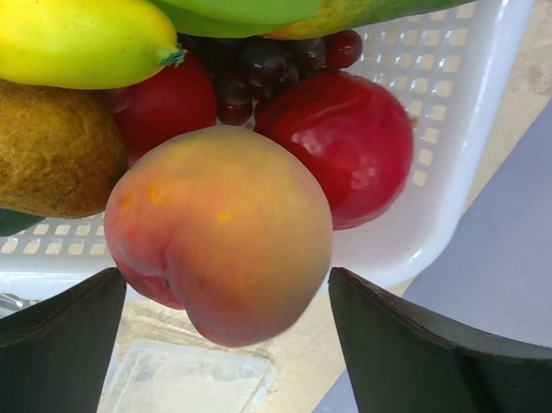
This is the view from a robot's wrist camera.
### whats the distance gripper tips -> the banana at (79, 44)
Measure in inches. Write numbers in words.
Four inches.

### Would moving the gripper 0.8 inches in its pointing direction leave it still before the red fruit at (339, 120)?
Yes.

### In this picture, the red fruit at (339, 120) is left of the gripper or right?
Right.

### distance left right from fingers to the basket at (440, 54), in inches? Write numbers in words.
Four inches to the right.

### How far does the TCP still need to travel forward to reach the level of the basket at (440, 54), in inches? Write numbers in words.
Three inches.

